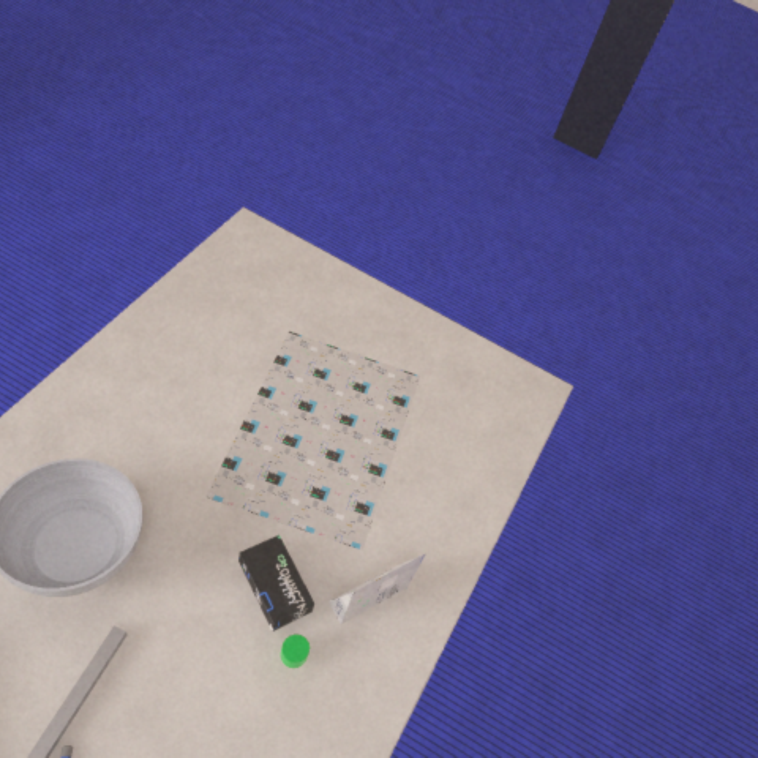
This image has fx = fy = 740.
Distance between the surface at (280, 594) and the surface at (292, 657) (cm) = 7.2
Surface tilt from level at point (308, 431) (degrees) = 0
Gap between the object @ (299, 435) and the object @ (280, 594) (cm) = 2.8
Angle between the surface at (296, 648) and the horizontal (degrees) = 0
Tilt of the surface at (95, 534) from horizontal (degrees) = 0
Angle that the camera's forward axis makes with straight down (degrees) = 37
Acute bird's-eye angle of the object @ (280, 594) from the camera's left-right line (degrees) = 60
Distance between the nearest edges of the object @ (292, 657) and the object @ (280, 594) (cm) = 1.8
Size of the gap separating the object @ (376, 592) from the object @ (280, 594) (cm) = 2.3
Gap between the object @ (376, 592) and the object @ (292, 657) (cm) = 4.8
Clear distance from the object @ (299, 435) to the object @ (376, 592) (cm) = 3.7
